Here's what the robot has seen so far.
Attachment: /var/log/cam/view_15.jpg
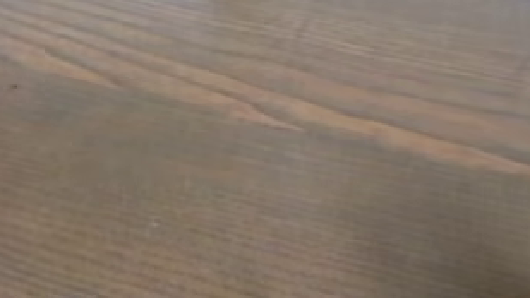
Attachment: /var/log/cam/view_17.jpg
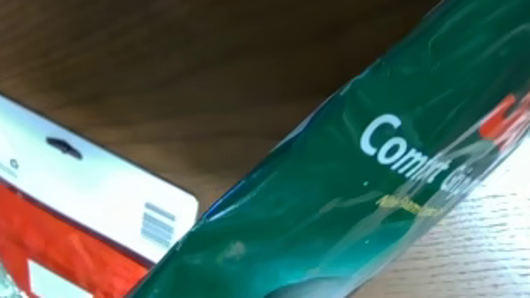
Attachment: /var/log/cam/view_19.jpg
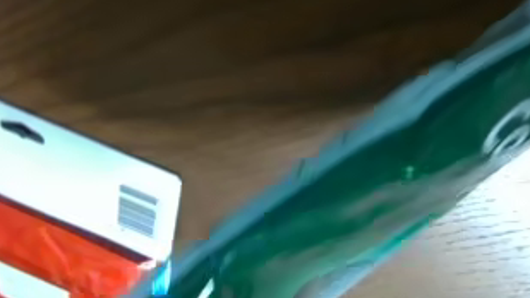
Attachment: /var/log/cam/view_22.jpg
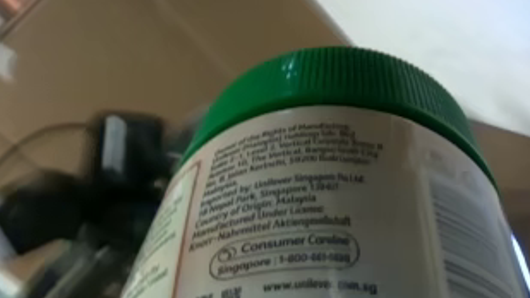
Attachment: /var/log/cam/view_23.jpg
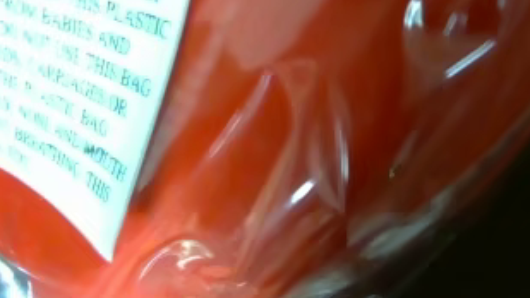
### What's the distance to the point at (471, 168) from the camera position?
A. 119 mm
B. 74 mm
B. 74 mm

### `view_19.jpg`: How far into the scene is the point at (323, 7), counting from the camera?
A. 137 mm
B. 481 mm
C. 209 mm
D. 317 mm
C. 209 mm

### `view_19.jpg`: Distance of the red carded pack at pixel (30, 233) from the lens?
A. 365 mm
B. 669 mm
A. 365 mm

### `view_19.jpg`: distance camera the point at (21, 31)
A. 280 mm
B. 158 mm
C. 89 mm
A. 280 mm

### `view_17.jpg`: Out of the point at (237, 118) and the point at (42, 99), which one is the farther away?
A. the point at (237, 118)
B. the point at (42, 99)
B. the point at (42, 99)

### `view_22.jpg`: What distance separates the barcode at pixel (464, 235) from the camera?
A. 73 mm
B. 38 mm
A. 73 mm

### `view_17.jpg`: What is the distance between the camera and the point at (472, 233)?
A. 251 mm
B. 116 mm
A. 251 mm

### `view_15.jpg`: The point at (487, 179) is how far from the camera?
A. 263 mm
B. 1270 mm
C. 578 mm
A. 263 mm

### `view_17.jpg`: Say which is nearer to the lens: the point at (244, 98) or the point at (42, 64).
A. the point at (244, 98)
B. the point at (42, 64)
A. the point at (244, 98)

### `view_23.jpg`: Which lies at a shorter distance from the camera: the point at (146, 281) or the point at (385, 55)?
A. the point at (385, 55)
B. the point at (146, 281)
A. the point at (385, 55)

